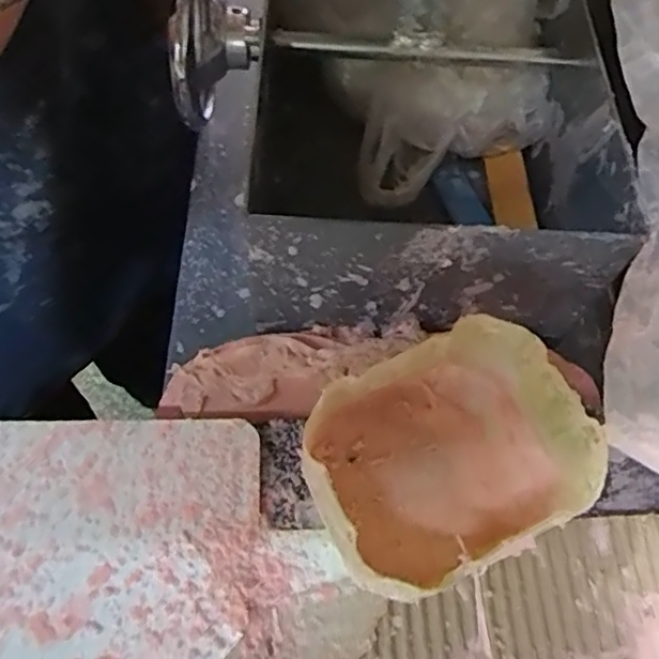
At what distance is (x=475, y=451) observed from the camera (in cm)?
25.1

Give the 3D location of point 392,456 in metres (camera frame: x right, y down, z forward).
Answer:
(0.024, 0.049, 0.247)

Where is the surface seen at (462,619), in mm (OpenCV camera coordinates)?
(50, 110, 239)

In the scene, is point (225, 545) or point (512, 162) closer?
point (225, 545)

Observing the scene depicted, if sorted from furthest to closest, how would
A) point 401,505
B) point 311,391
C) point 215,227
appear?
point 215,227, point 311,391, point 401,505

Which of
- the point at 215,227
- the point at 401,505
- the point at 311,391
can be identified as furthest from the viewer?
the point at 215,227

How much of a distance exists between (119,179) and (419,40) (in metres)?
0.306

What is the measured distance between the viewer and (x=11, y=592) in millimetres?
231

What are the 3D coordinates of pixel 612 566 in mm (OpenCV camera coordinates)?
(111, 93, 248)

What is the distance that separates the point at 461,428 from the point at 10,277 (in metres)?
0.417

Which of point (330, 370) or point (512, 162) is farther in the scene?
point (512, 162)

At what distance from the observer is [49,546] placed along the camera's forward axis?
0.239m

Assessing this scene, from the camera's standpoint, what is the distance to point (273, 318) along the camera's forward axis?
31.7 centimetres

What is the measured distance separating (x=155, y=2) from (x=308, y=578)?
1.452 feet

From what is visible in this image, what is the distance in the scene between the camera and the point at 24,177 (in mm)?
458

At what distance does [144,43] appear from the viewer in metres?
0.491

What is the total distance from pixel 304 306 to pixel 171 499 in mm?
107

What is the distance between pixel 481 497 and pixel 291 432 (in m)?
0.082

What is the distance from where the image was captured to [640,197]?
263 mm

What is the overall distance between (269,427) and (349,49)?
21.3 cm

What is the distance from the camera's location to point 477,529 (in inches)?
9.37

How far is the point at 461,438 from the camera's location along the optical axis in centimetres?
25.3
